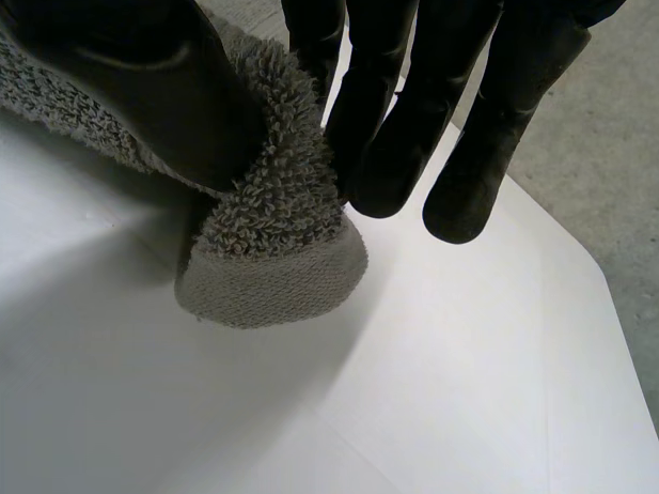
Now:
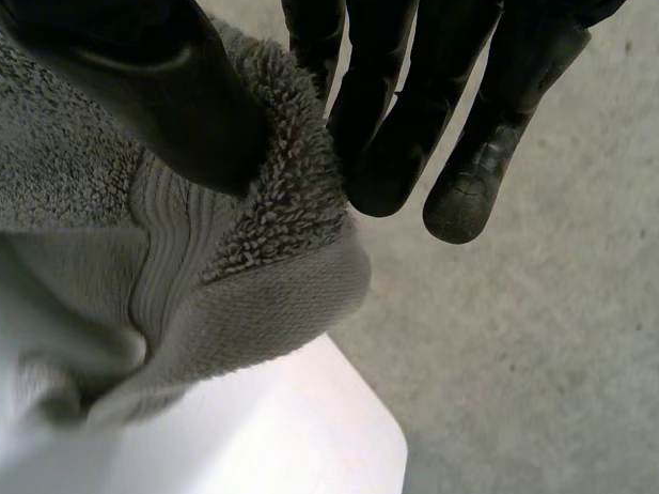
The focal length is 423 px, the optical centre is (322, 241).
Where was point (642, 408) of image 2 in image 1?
out of view
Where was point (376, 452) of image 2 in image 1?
[578, 268]
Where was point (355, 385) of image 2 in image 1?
[531, 204]
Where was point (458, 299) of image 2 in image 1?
out of view
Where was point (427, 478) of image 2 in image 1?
[623, 307]
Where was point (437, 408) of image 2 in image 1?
[639, 222]
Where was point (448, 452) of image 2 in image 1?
[653, 273]
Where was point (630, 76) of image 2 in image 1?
out of view
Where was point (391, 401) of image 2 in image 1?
[573, 222]
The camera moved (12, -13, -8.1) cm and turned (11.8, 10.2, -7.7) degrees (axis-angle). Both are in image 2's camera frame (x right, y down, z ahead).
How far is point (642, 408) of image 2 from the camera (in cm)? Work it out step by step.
Same point in image 1: out of view, so can't triangulate
Estimated depth ≈ 59.7 cm
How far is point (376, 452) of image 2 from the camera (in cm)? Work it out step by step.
Same point in image 1: (578, 268)
Lens distortion: small
Corrected for the turn = (578, 268) rotated by (-11.8, -10.2, 7.7) degrees = (481, 380)
Disparity in x = 481 - 376 = 105 px
Pixels from centre = 481 - 322 = 159 px
Depth = (focal length * move right - pixels from centre * move ahead) / disparity = (423 * 12 - 159 * (-8.1)) / 105 = (5076 - (-1287.9)) / 105 = 6363.9 / 105 = 60.6 cm
